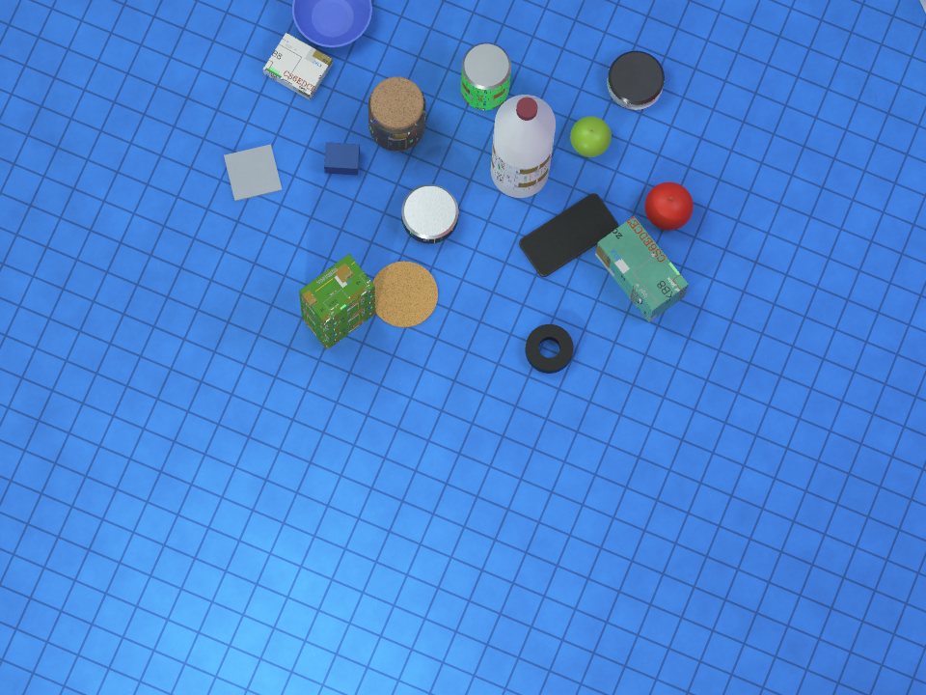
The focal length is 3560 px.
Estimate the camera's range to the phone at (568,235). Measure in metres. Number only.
5.32
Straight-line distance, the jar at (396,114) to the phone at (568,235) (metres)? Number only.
0.32
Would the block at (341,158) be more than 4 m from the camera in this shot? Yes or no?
yes
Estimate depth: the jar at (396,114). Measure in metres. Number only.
5.24
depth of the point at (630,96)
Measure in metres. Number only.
5.34
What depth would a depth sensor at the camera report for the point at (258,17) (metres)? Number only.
5.40
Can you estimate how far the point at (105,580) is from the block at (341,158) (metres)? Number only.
0.72
